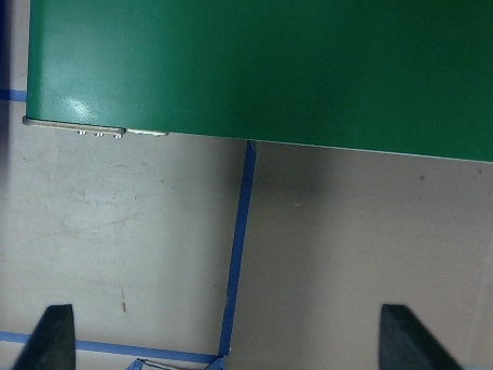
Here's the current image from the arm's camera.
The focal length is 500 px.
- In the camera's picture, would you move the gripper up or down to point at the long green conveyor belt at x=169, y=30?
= up
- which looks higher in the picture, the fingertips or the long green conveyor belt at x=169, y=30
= the long green conveyor belt at x=169, y=30
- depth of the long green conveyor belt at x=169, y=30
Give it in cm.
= 38
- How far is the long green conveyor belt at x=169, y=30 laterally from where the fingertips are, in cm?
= left by 3
